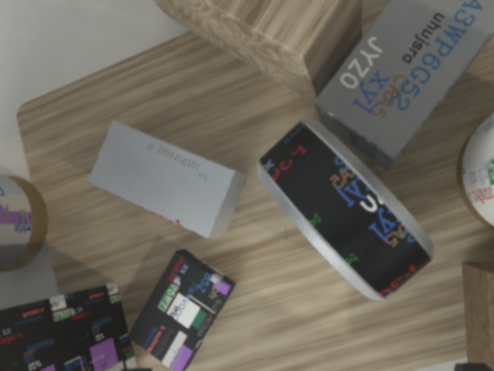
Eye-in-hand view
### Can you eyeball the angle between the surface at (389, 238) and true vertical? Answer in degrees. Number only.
58

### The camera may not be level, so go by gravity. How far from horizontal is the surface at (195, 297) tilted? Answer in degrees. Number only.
0

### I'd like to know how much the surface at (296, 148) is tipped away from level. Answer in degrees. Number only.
42

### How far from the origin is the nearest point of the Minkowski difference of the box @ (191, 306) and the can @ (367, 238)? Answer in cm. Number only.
5.6

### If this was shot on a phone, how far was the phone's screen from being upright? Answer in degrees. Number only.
75

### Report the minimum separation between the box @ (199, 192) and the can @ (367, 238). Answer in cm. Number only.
1.8

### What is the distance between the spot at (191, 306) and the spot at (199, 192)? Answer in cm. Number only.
6.4

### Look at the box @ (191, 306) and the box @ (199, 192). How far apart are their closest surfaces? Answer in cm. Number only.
1.6

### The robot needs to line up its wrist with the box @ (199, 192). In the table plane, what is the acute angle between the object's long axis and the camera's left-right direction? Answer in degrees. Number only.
23

